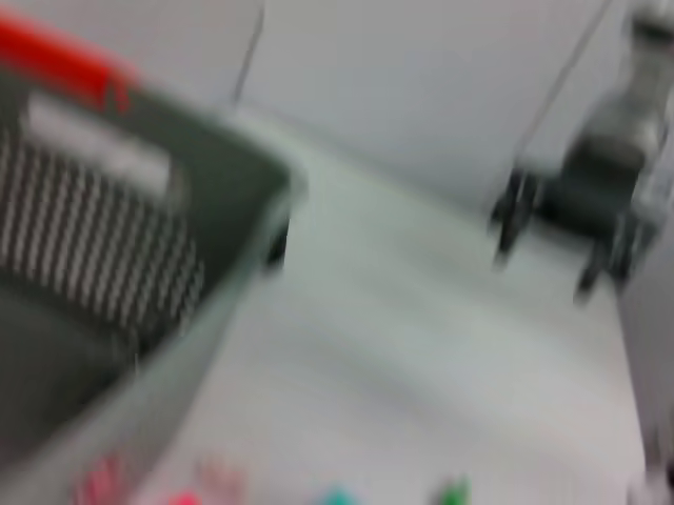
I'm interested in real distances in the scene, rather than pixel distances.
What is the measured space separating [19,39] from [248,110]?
0.571 meters

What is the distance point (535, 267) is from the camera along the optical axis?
81.8 cm

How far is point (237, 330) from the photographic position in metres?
0.503

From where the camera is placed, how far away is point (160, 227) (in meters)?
0.390

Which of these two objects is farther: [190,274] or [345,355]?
[345,355]

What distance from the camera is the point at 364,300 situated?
607 mm

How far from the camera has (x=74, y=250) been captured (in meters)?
0.414

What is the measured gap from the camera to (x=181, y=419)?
372 millimetres

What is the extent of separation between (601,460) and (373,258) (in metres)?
0.286

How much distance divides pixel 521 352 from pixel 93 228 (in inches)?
16.59

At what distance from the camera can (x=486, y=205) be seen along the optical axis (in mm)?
925

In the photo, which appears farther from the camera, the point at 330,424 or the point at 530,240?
the point at 530,240

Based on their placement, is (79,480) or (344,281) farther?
(344,281)

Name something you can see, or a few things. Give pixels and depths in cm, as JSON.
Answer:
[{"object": "storage bin", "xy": [159, 264], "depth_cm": 39.9}]

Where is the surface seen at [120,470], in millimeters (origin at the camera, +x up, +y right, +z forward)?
(-90, -88, 272)

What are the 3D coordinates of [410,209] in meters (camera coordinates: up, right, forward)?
(0.061, 0.104, 0.830)

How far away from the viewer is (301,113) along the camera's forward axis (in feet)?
3.073

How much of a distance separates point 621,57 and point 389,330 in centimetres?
49.2
